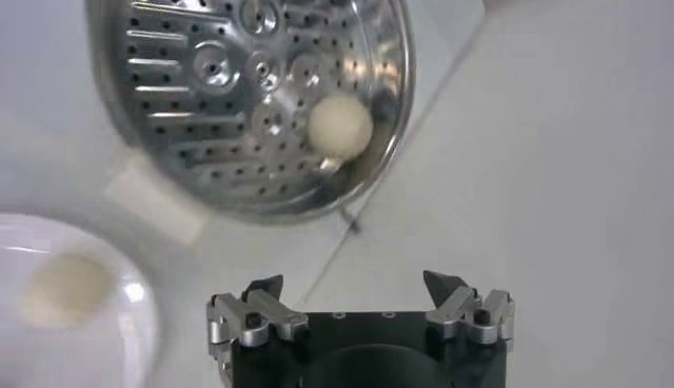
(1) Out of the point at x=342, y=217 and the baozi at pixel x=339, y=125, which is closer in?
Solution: It looks like the baozi at pixel x=339, y=125 is nearer.
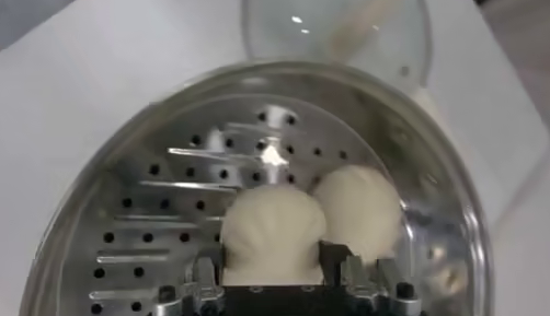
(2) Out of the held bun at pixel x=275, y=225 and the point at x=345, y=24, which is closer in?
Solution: It looks like the held bun at pixel x=275, y=225 is nearer.
